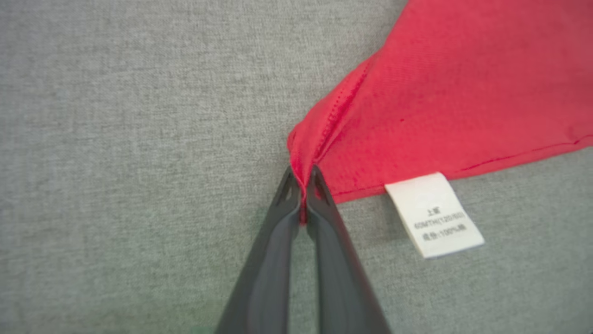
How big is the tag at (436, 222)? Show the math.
True size ≈ 3.5 cm
Endpoints: (411, 179), (455, 252)
Size in pixels = sqrt((455 - 411)^2 + (252 - 179)^2) = 85 px
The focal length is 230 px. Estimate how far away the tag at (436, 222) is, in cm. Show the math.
Distance from the camera = focal length * true size / size in pixels = 230 * 3.5 / 85 = 9.5 cm
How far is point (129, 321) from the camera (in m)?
0.083
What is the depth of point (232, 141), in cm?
9.7
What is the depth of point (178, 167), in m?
0.092
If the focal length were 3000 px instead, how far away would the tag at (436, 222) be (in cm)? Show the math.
Distance from the camera = focal length * true size / size in pixels = 3000 * 3.5 / 85 = 123.5 cm
